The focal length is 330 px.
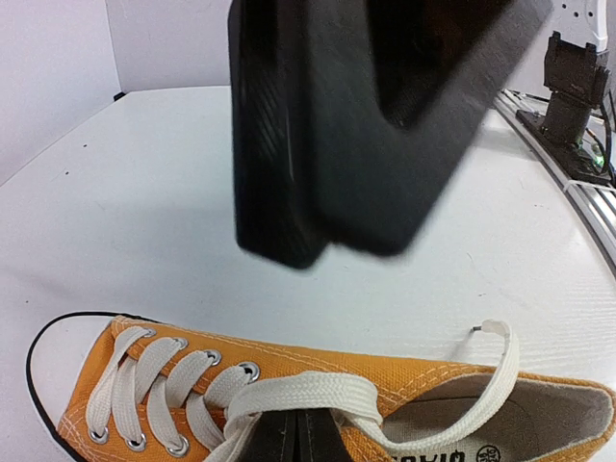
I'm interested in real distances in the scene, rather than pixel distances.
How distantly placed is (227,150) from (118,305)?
21.2 cm

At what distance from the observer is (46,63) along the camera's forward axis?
0.401 metres

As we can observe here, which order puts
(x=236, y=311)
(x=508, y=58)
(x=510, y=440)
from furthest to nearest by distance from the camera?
(x=236, y=311), (x=510, y=440), (x=508, y=58)

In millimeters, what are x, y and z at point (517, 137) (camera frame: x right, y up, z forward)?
(315, 127, 391)

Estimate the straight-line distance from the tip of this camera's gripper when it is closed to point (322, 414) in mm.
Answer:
23

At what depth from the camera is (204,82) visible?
1.917 ft

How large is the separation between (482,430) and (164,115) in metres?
0.512

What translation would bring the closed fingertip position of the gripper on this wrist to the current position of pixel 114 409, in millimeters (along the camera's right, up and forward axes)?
(-69, -17, 2)

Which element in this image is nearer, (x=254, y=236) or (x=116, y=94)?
(x=254, y=236)

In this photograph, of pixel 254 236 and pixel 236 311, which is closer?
pixel 254 236

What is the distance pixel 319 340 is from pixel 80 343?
4.78 inches

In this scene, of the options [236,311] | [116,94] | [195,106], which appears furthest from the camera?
[116,94]

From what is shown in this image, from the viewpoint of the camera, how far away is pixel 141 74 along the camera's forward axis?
1.954ft

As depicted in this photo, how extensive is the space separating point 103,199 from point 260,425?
0.291 metres

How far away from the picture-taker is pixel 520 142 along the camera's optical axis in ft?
1.234

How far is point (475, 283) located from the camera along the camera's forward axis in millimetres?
197

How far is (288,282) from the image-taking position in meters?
0.205

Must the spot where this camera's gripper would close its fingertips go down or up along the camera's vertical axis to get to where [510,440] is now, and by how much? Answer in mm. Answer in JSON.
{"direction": "down", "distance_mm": 40}

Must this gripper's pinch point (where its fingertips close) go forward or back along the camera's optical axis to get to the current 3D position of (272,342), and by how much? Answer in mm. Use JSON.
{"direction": "forward", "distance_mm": 78}

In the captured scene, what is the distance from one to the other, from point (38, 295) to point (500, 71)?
0.283m

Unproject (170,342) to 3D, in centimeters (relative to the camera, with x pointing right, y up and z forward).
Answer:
(-5.0, -4.6, 11.6)

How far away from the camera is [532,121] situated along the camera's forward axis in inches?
15.22

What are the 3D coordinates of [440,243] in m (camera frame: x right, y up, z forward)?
(0.105, -0.014, 0.228)

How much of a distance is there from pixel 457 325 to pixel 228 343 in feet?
0.437

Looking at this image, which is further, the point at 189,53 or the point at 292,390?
the point at 189,53

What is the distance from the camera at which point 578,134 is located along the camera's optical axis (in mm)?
308

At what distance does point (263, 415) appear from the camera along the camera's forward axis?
7.2cm
